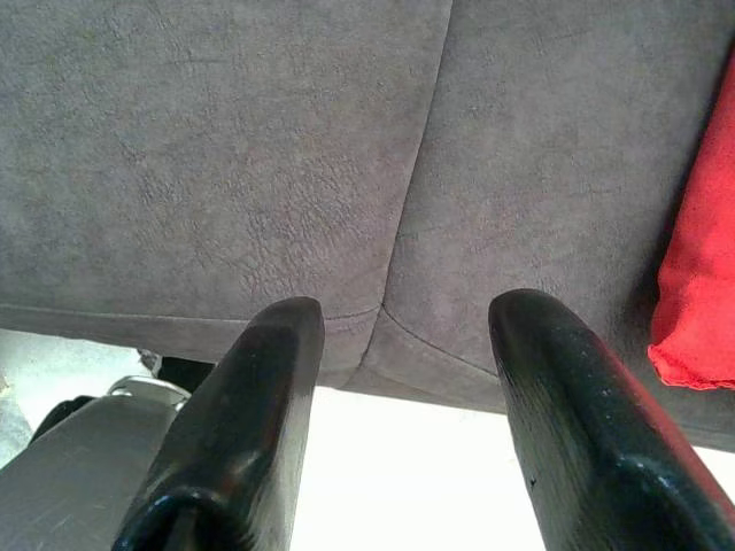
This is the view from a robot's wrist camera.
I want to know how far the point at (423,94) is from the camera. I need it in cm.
25.2
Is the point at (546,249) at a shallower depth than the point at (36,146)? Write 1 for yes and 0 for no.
0
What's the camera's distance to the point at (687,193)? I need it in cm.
26.4
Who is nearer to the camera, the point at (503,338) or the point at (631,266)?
point at (503,338)
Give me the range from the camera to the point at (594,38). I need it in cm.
26.5
